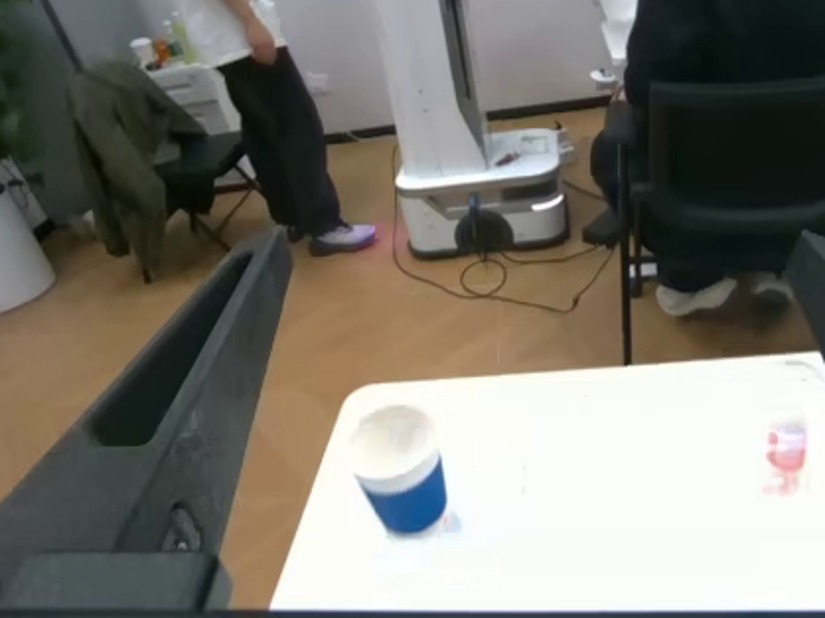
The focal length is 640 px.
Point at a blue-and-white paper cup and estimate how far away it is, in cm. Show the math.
Pixel: (397, 466)
Endpoints: (384, 410), (413, 533)
Span in the image = sqrt((413 - 384)**2 + (533 - 410)**2) = 126 px
True span ~ 10.0 cm
Depth = focal length * true span / span in the image = 640 * 10.0 / 126 = 50.8 cm
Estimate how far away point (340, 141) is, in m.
3.440
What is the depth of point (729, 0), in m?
0.992
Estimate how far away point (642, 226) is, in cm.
136.8
